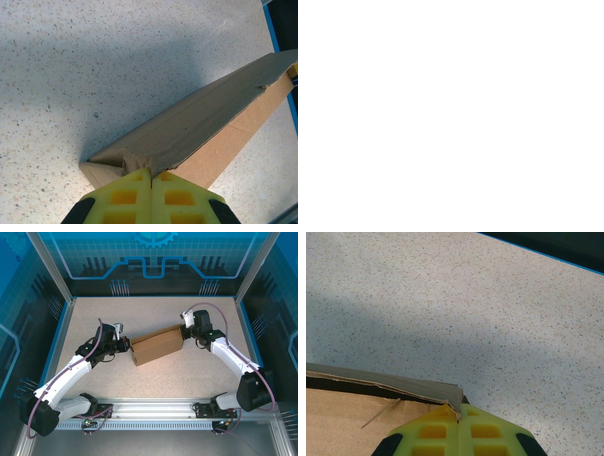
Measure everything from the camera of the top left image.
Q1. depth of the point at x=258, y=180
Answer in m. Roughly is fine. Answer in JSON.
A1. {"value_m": 0.44}

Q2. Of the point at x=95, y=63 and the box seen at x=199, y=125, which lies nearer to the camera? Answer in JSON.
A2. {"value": "box seen at x=199, y=125"}

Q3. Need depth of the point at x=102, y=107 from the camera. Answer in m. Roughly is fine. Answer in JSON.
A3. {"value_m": 0.28}

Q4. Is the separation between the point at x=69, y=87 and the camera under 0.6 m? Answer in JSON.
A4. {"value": true}

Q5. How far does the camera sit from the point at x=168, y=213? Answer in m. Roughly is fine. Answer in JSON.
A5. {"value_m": 0.06}

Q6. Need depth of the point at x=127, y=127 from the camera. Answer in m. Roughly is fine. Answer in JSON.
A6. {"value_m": 0.29}

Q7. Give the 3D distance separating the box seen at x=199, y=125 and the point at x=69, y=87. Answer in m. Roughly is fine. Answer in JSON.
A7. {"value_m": 0.20}

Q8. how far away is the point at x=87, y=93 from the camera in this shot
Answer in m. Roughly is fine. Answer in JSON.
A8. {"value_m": 0.27}

